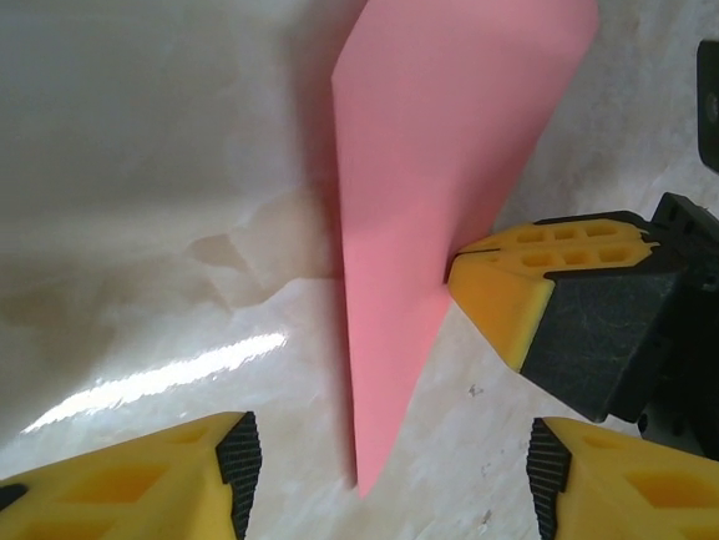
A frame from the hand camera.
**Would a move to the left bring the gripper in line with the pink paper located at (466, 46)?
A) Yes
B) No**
B

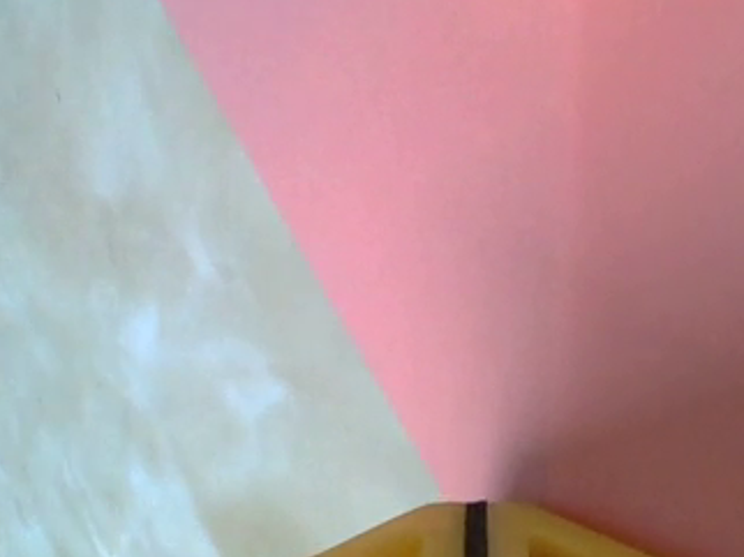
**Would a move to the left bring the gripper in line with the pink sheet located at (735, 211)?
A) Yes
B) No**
B

